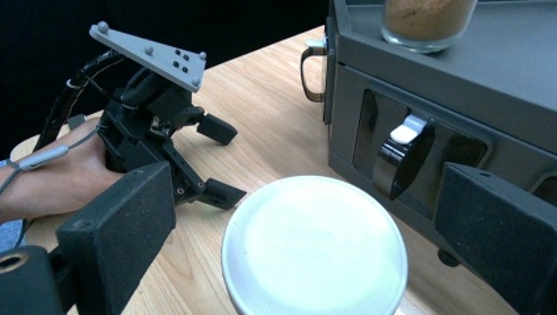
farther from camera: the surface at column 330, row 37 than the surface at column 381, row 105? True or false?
true
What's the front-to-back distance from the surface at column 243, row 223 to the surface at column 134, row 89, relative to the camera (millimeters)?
109
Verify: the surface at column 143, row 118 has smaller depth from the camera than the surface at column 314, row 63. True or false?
true
